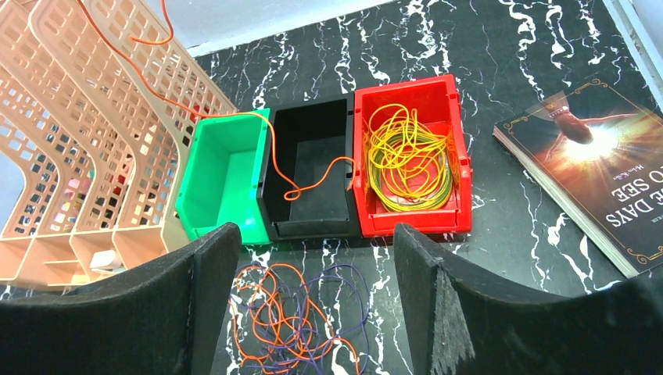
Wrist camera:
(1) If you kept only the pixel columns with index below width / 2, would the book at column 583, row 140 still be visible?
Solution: no
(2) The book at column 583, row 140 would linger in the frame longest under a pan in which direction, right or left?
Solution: right
